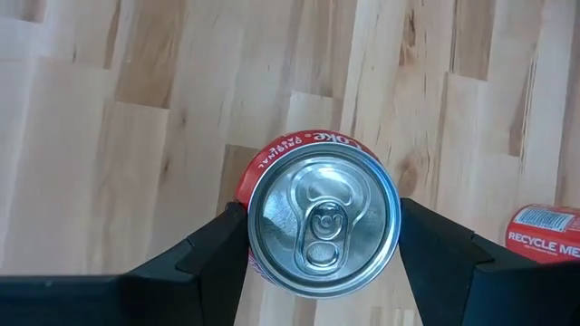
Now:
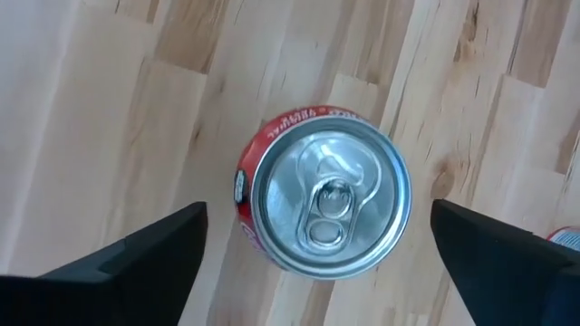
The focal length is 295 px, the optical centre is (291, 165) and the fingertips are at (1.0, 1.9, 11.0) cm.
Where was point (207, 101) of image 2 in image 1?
[171, 135]
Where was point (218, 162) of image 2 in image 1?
[191, 191]
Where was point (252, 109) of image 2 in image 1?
[215, 136]
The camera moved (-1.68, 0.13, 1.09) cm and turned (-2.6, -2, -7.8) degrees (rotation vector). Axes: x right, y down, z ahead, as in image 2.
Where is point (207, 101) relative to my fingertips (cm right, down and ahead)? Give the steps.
Same point in image 1: (171, 135)
Lens distortion: small
With the camera's turn undone = (171, 135) rotated by (2.6, 2, 7.8) degrees = (188, 107)
Disparity in x = 188 - 207 = -19 px
Pixels from centre = 188 - 291 = -103 px
Depth = (focal length * move right - pixels from centre * move ahead) / disparity = (295 * (-1.68) - (-103) * 1.09) / (-19) = (-495.6 - (-112.27)) / (-19) = -383.33 / (-19) = 20.2 cm
Right of the camera = (x - centre x) * depth / focal length = (207 - 291) * 20.2 / 295 = -5.8 cm
Down from the camera = (y - centre y) * depth / focal length = (101 - 165) * 20.2 / 295 = -4.4 cm
Offset = (right, down, depth) - fingertips = (-5.8, -4.4, 20.2) - (1.0, 1.9, 11.0) = (-6.8, -6.3, 9.2) cm
Is that point where the fingertips would close? no
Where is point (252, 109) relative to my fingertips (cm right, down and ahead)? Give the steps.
Same point in image 1: (215, 136)
Lens distortion: small
With the camera's turn undone = (215, 136) rotated by (2.6, 2, 7.8) degrees = (231, 113)
Disparity in x = 231 - 252 = -21 px
Pixels from centre = 231 - 291 = -60 px
Depth = (focal length * move right - pixels from centre * move ahead) / disparity = (295 * (-1.68) - (-60) * 1.09) / (-21) = (-495.6 - (-65.4)) / (-21) = -430.2 / (-21) = 20.5 cm
Right of the camera = (x - centre x) * depth / focal length = (252 - 291) * 20.5 / 295 = -2.7 cm
Down from the camera = (y - centre y) * depth / focal length = (109 - 165) * 20.5 / 295 = -3.9 cm
Offset = (right, down, depth) - fingertips = (-2.7, -3.9, 20.5) - (1.0, 1.9, 11.0) = (-3.7, -5.8, 9.5) cm
Is that point where the fingertips would close? no
